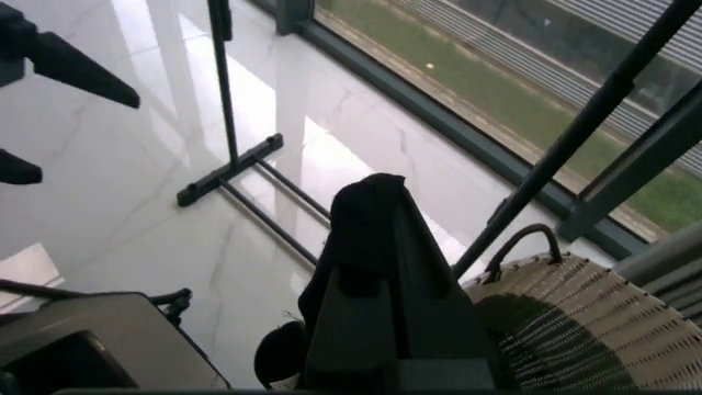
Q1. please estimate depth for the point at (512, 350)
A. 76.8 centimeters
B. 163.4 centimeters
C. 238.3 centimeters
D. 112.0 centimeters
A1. A

